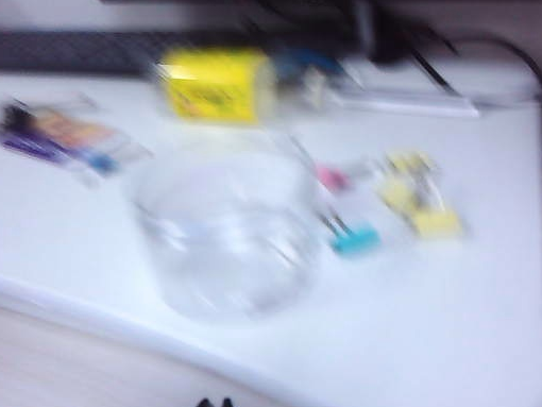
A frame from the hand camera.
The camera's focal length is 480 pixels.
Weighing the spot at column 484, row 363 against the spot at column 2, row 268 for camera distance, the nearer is the spot at column 484, row 363.
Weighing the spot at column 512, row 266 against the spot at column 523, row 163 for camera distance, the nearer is the spot at column 512, row 266.
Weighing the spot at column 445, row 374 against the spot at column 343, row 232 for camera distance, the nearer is the spot at column 445, row 374.
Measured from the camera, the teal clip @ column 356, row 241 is 28.8 cm away.
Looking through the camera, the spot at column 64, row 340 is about 32.8 cm away.
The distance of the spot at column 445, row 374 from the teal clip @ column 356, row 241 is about 9.4 cm.
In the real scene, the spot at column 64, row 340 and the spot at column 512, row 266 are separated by 28.8 cm, point to point.
